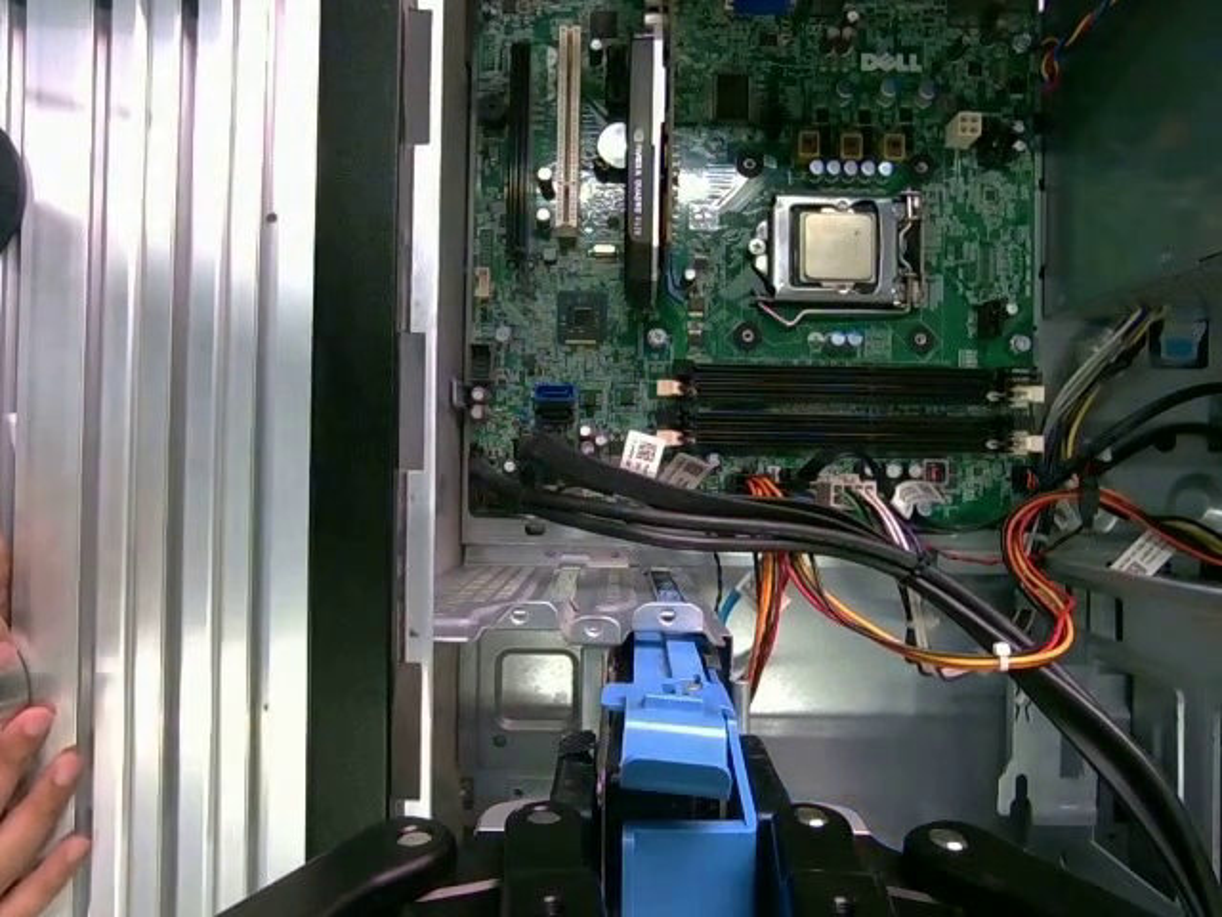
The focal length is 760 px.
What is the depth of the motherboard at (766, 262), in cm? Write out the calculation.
Actual size ~ 24.7 cm
Edge pixels: (472, 262), (1035, 262)
Size in pixels = 1035 - 472 = 563 px
Distance from the camera = focal length * actual size / size in pixels = 760 * 24.7 / 563 = 33.3 cm
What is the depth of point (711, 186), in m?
0.328
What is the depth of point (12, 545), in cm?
34.6
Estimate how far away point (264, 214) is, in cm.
35.0
